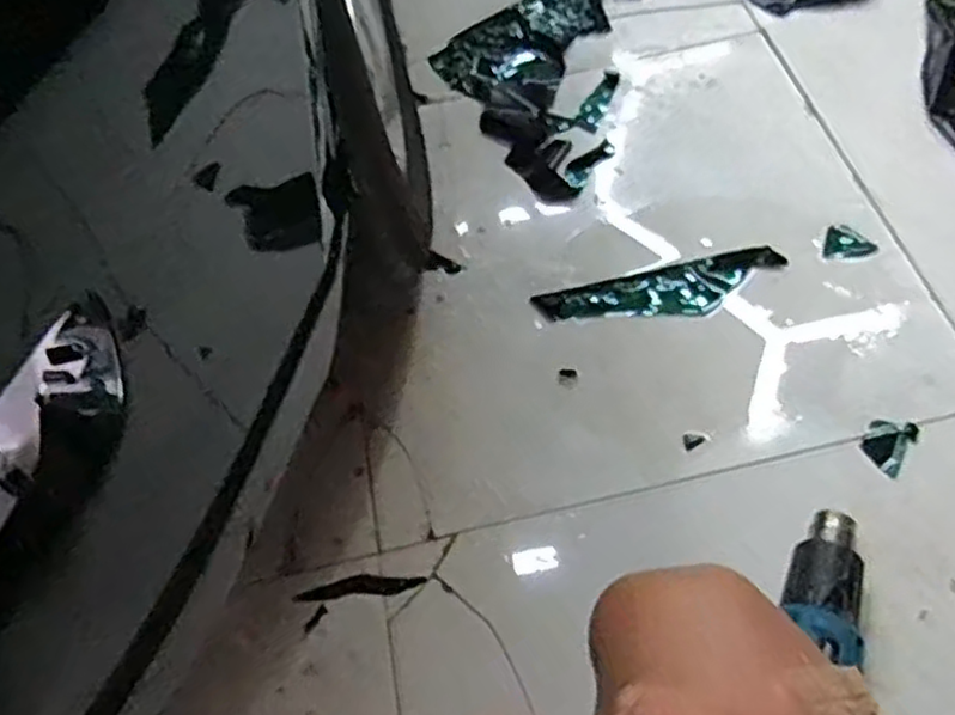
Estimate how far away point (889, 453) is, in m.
0.80
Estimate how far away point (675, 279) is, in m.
0.92
